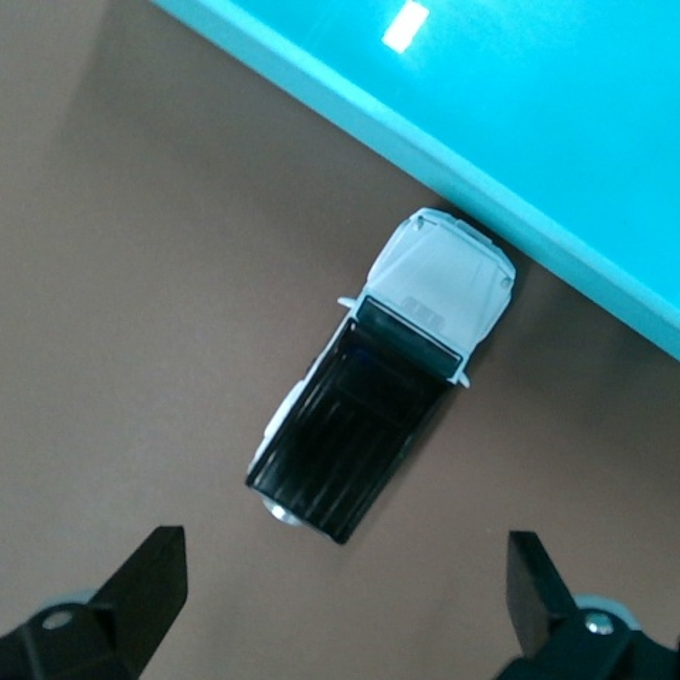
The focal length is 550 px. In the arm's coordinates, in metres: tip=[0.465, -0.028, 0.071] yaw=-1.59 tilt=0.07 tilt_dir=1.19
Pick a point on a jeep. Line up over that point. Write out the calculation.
Jeep: at (381, 380)
Where the gripper would land: (361, 500)
Offset right in the picture ≈ 0.008 m
Offset up in the picture ≈ 0.044 m
Picture right, in the arm's axes = (cos(yaw), sin(yaw)) = (cos(-1.59), sin(-1.59)) = (-0.019, -1.000)
Picture up, in the arm's axes = (-sin(yaw), cos(yaw)) = (1.000, -0.019)
Move = offset right × picture right + offset up × picture up = 0.008 × (-0.019, -1.000) + 0.044 × (1.000, -0.019) = (0.044, -0.009) m
Target = tip + move = (0.465, -0.028) + (0.044, -0.009) = (0.509, -0.037) m
Distance to move = √(0.044² + (-0.009)²) = 0.045 m
Lined up before the move (within 0.02 m)? 0.045 ≥ 0.02, so no
